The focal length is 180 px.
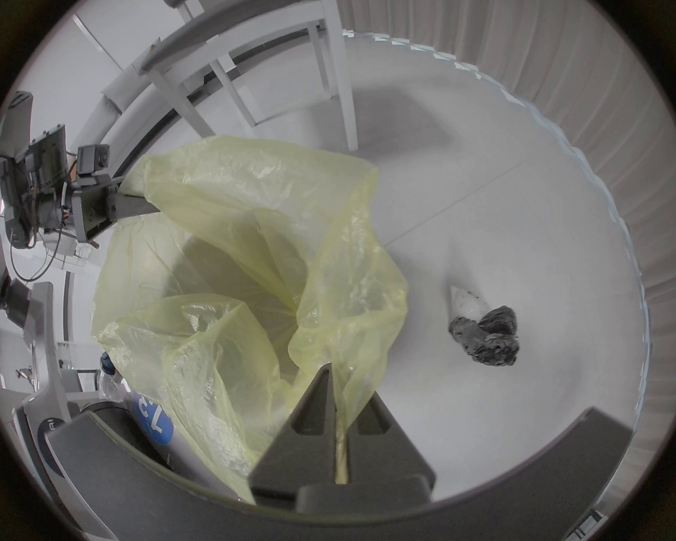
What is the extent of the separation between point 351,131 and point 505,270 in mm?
512

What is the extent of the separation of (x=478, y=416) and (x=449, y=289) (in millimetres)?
301

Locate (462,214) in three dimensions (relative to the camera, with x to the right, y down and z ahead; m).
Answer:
(0.300, -0.135, 0.376)

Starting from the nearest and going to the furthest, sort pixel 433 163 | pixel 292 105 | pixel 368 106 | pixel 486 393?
pixel 486 393 → pixel 433 163 → pixel 368 106 → pixel 292 105

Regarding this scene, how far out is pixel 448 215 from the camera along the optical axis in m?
0.382

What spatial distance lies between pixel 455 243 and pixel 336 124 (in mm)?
527

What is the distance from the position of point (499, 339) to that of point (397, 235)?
28.3cm

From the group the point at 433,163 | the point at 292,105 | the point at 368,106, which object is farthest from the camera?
the point at 292,105

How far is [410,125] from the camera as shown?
0.467 meters

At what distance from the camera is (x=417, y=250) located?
37.7cm

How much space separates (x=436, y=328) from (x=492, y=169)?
0.482m

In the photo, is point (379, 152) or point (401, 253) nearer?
point (401, 253)

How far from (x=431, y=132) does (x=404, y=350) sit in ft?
2.056

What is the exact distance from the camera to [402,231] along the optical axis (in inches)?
15.44

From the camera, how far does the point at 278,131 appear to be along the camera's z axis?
55.7 centimetres

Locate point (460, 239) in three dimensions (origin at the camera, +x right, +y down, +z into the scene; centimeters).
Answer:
(28.1, -7.1, 36.5)

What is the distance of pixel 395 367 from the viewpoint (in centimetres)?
33.1

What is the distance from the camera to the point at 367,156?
456 mm

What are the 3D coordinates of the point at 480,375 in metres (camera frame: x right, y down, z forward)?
(0.306, 0.223, 0.292)

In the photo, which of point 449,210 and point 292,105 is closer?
point 449,210

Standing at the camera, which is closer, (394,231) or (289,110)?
(394,231)

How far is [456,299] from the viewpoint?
0.310 m

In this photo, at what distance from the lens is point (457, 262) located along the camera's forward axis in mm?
355
